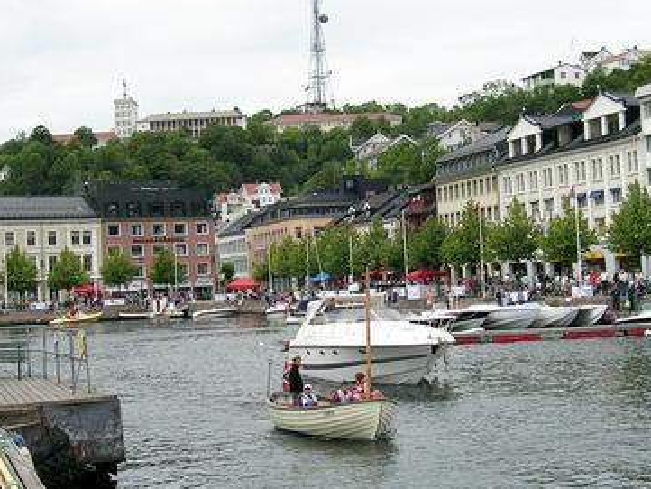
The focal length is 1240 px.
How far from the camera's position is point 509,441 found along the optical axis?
109 feet

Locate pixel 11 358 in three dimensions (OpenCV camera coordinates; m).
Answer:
(-9.87, 3.58, 38.71)

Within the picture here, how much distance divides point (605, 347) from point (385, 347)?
22.2m

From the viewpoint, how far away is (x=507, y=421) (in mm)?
37392

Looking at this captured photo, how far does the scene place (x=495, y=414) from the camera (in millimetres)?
39390

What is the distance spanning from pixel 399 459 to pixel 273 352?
43277mm

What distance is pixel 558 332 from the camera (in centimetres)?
7662

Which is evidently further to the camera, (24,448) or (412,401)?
(412,401)

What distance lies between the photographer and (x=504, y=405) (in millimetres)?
41805

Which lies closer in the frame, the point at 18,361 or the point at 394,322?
the point at 18,361

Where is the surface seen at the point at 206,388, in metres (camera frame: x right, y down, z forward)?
(-5.08, 6.16, 52.51)

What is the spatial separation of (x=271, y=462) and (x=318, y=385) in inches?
770

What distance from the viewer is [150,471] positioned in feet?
99.3

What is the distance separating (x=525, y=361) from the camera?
59.9 meters

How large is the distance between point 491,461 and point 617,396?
14273mm

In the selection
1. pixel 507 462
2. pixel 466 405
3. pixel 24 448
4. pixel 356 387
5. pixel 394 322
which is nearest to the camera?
pixel 24 448

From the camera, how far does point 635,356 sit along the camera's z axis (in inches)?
2343

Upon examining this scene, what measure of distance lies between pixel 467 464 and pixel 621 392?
16.0 meters

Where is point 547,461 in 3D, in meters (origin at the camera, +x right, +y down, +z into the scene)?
(5.30, 5.17, 29.41)

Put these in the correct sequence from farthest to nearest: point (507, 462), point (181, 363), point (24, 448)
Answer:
point (181, 363) > point (507, 462) > point (24, 448)

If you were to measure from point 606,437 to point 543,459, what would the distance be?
385cm

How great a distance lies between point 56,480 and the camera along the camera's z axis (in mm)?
26688
